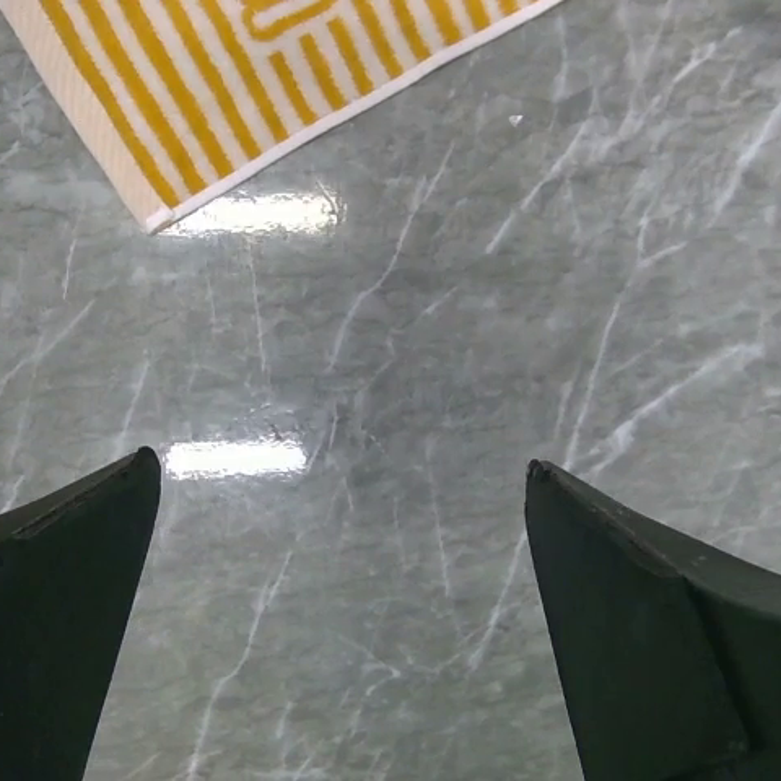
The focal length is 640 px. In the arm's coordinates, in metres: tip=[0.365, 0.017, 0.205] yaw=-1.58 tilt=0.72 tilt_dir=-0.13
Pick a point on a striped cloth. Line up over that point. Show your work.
Striped cloth: at (189, 93)
Where the gripper would land: (322, 366)
Error right in the picture ~ -0.063 m
Error up in the picture ~ 0.133 m
Picture right, in the arm's axes = (cos(yaw), sin(yaw)) = (cos(-1.58), sin(-1.58)) = (-0.009, -1.000)
Picture up, in the arm's axes = (-sin(yaw), cos(yaw)) = (1.000, -0.009)
Move = error right * picture right + error up * picture up = -0.063 * (-0.009, -1.000) + 0.133 * (1.000, -0.009) = (0.134, 0.062) m
Target = tip + move = (0.365, 0.017) + (0.134, 0.062) = (0.499, 0.079) m
Distance to move = sqrt(0.134**2 + 0.062**2) = 0.148 m
Already lined up (within 0.02 m)? 0.148 >= 0.02, so no
